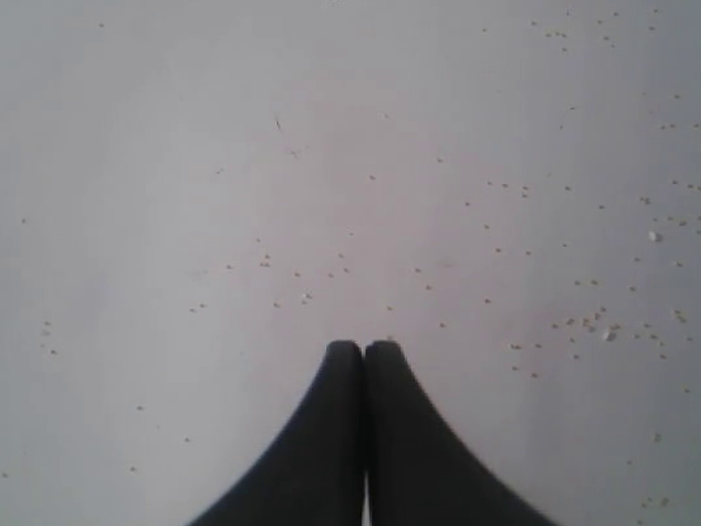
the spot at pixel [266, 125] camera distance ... 30.3 cm.
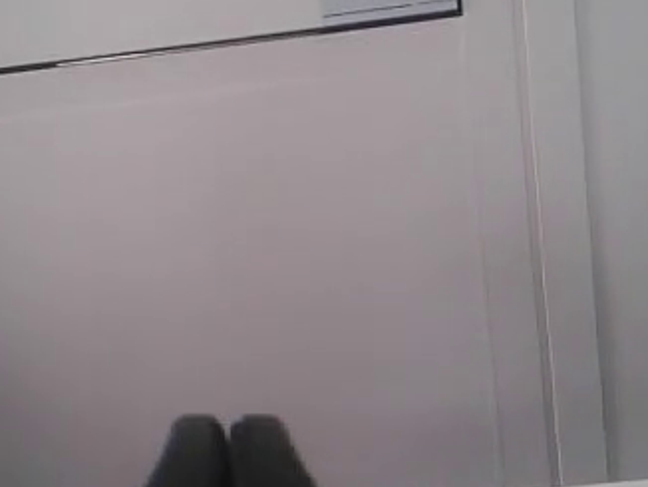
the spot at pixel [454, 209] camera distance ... 115.1 cm.
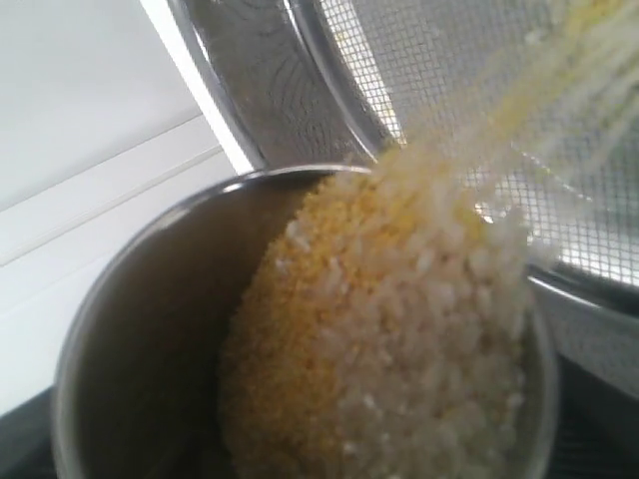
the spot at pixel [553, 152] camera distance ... 14.1 cm.
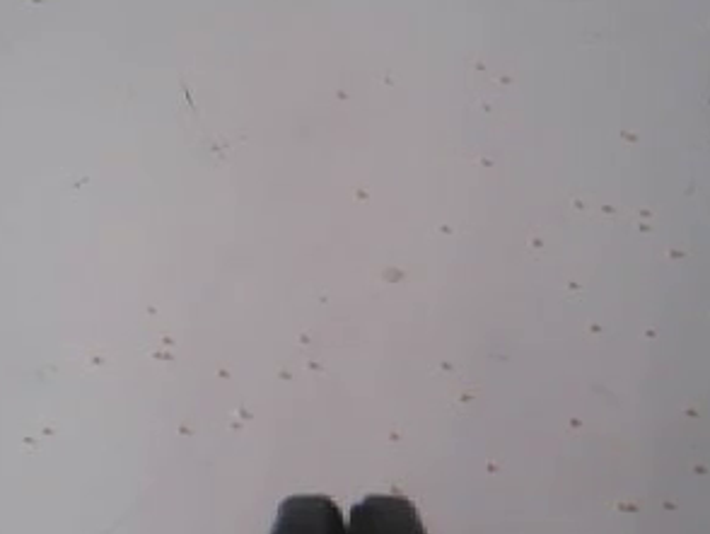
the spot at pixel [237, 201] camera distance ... 30.2 cm.
